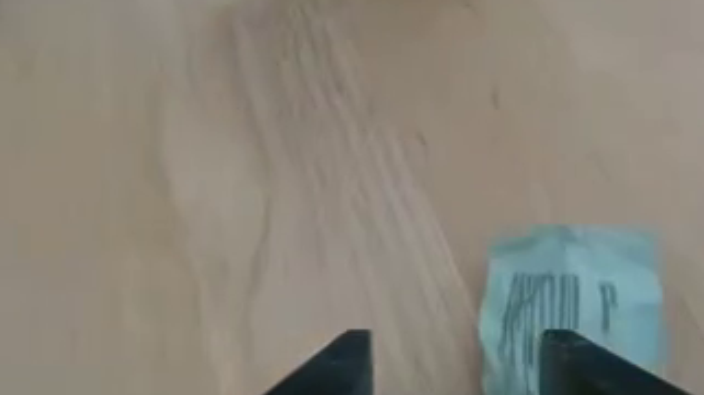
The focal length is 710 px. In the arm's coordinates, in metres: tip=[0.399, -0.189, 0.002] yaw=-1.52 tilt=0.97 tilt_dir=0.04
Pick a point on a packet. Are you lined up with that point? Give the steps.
Packet: pixel (536, 301)
Where the gripper would land if lowered straight down: (447, 390)
Error right in the image: about 0.017 m
Error up in the image: about 0.015 m
Image right, in the arm's axes = (cos(yaw), sin(yaw)) = (cos(-1.52), sin(-1.52)) = (0.051, -0.999)
Image up, in the arm's axes = (-sin(yaw), cos(yaw)) = (0.999, 0.051)
Move = error right * image right + error up * image up = 0.017 * (0.051, -0.999) + 0.015 * (0.999, 0.051) = (0.016, -0.016) m
Target = tip + move = (0.399, -0.189) + (0.016, -0.016) = (0.415, -0.205) m
Length of the move = sqrt(0.016^2 + (-0.016)^2) = 0.023 m
Lined up (within 0.02 m)? 0.023 >= 0.02, so no
